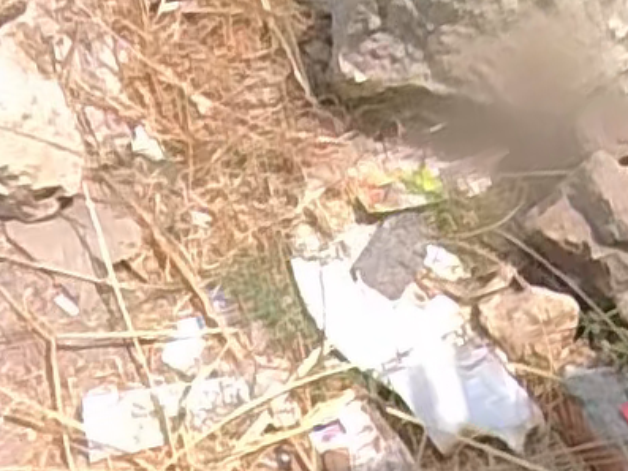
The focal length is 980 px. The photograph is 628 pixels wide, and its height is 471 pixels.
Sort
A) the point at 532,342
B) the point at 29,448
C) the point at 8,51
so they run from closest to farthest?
the point at 29,448, the point at 532,342, the point at 8,51

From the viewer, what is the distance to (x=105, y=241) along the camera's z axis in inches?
38.65

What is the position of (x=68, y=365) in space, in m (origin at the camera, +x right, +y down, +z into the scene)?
(-0.231, 0.123, 0.920)

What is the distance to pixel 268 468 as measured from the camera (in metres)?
0.872

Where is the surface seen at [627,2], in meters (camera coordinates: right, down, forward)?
(0.357, -0.265, 1.129)

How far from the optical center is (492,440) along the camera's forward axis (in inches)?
34.10

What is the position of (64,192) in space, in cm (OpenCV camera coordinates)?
(-25.2, -4.3, 99.8)

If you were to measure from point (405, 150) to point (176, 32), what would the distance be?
0.310 meters

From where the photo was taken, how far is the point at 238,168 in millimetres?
1082

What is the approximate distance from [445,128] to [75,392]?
19.42 inches

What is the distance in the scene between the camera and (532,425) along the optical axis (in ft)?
2.913

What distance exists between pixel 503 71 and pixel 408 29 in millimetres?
116

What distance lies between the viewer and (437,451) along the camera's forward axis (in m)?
0.874

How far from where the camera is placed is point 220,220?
1.038 meters

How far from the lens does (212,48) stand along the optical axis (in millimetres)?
1186

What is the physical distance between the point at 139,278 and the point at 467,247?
333 mm

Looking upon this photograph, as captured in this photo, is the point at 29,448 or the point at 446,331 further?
the point at 446,331

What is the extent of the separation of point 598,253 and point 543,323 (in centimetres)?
8.9

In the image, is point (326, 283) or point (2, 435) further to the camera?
point (326, 283)

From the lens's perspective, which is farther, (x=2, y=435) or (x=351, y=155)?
(x=351, y=155)

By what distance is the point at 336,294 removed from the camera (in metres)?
0.992

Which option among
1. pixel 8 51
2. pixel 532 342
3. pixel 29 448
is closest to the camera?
pixel 29 448

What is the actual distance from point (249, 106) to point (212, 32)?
114 millimetres
